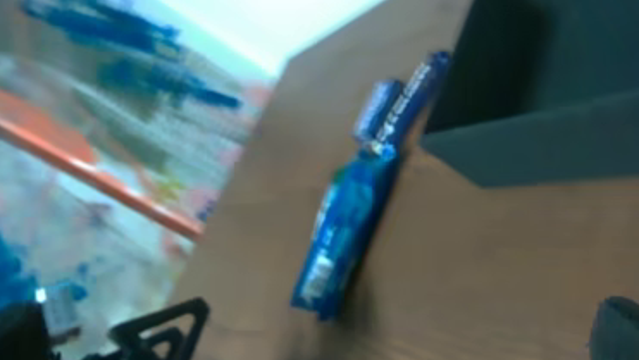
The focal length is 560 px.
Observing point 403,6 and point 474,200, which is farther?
point 403,6

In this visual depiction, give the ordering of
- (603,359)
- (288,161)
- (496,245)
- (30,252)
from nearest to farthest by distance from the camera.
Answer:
1. (603,359)
2. (496,245)
3. (288,161)
4. (30,252)

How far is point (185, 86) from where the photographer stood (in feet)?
4.206

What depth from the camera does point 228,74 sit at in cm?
133.3

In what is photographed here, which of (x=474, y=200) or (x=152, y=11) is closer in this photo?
(x=474, y=200)

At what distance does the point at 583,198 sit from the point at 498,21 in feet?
0.560

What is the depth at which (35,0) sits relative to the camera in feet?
3.659

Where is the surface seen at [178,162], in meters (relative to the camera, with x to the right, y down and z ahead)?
(-0.322, -0.041, 1.272)

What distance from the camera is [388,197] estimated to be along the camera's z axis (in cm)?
55.4

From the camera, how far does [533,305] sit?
0.354m

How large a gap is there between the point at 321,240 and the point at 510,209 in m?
0.188

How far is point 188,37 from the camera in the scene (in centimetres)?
128.6

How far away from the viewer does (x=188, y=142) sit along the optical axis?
1285 mm

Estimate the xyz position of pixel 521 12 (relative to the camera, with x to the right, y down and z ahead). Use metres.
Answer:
(0.171, -0.142, 0.466)

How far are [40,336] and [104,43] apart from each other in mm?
1214

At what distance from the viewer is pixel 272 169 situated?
0.872 m

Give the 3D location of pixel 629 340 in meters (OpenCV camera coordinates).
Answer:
(0.045, 0.023, 0.084)

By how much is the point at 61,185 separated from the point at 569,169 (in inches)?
41.31

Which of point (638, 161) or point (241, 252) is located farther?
point (241, 252)

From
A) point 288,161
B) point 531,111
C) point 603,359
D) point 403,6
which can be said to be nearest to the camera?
point 603,359

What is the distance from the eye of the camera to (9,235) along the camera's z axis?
1095 millimetres

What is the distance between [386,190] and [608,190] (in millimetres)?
240

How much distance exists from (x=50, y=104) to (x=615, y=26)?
1064 millimetres
